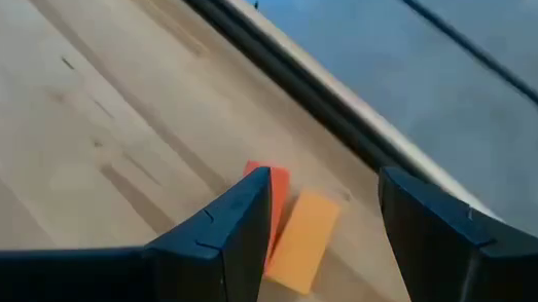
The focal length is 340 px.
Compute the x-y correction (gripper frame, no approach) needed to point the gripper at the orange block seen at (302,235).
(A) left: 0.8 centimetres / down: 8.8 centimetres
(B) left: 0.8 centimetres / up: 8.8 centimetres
A
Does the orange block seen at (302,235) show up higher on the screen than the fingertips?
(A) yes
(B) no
B
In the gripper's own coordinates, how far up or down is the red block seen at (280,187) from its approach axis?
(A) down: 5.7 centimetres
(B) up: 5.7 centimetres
A
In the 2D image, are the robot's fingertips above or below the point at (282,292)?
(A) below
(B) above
B
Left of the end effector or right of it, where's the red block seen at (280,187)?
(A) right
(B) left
B
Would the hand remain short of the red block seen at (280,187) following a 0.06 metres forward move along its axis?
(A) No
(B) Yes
B
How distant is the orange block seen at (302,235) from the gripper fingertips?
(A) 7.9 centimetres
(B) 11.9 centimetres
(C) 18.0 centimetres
B
